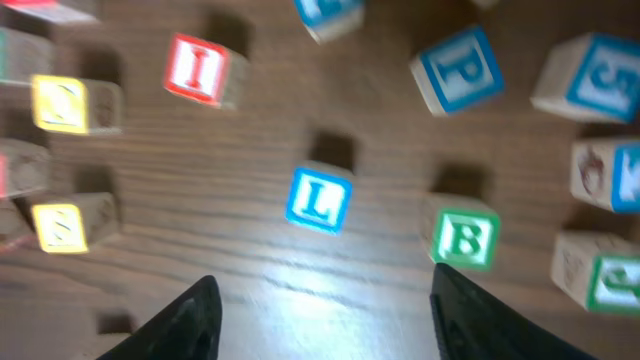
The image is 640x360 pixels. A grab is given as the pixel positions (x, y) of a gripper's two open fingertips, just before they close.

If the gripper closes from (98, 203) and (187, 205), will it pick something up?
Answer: No

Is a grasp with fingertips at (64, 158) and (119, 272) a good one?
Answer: Yes

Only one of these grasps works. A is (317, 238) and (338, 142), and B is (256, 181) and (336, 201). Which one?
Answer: A

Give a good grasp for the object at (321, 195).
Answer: [[279, 178], [366, 203]]

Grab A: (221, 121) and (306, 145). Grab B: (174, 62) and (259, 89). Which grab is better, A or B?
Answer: B

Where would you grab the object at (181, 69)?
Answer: [[202, 127], [238, 22]]

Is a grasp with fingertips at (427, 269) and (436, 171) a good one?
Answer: Yes

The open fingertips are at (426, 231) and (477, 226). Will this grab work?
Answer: No

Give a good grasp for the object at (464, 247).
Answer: [[446, 280], [458, 161]]

